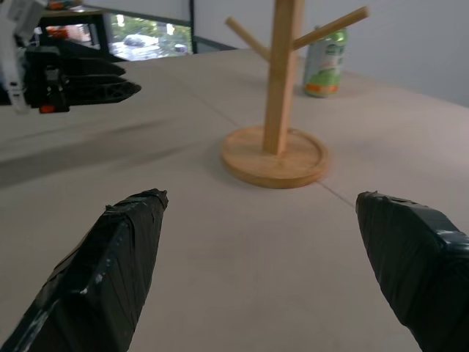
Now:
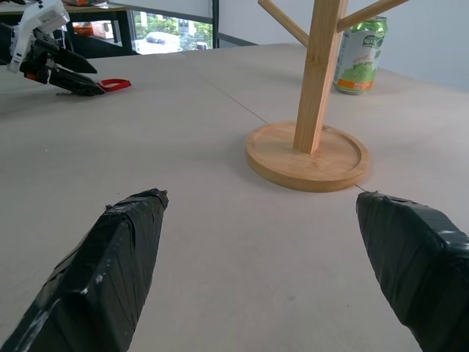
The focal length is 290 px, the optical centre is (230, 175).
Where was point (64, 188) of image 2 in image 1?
[55, 194]
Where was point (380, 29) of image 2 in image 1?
[341, 39]
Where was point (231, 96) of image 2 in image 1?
[207, 102]
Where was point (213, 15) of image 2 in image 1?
[191, 17]
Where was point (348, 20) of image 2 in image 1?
[302, 41]
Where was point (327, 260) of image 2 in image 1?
[289, 246]
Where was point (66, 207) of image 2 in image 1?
[58, 211]
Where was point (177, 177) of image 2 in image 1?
[159, 180]
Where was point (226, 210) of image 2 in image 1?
[203, 207]
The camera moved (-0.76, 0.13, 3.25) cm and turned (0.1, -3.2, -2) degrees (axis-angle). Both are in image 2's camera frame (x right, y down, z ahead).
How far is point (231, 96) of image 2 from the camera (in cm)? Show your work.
Same point in image 1: (207, 102)
Lens distortion: small
Corrected for the turn = (207, 102) rotated by (-0.1, 3.2, 2) degrees = (226, 102)
Disparity in y = 102 - 96 = 6 px, too small to triangulate
Depth ≈ 44.7 cm
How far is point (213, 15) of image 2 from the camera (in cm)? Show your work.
Same point in image 1: (191, 17)
Lens distortion: small
Corrected for the turn = (191, 17) rotated by (-0.1, 3.2, 2) degrees = (213, 18)
Disparity in y = 18 - 15 = 3 px, too small to triangulate
Depth ≈ 124.4 cm
